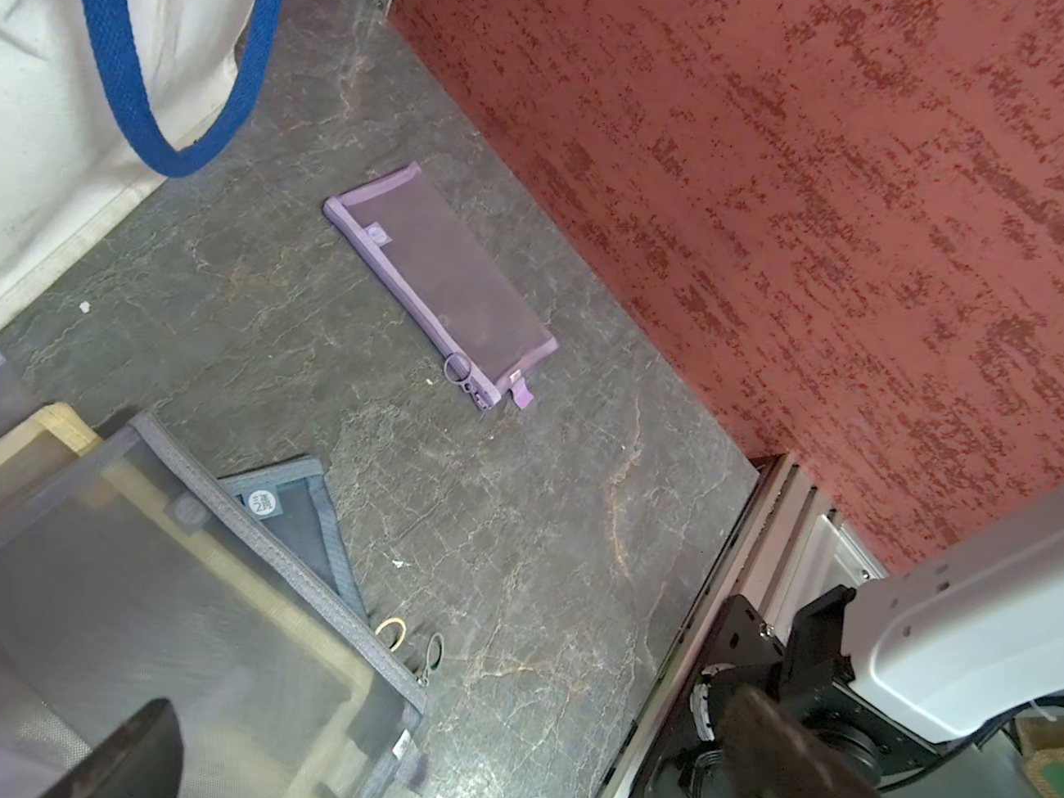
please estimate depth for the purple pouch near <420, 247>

around 49.0 cm

